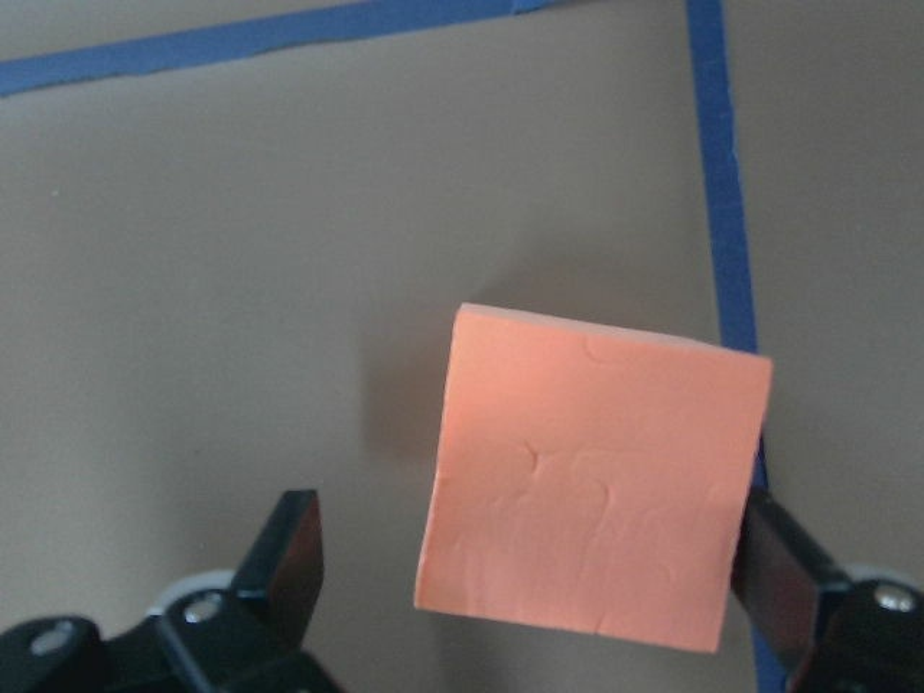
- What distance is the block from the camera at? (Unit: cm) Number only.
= 13.1
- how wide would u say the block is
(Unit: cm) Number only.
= 6.1
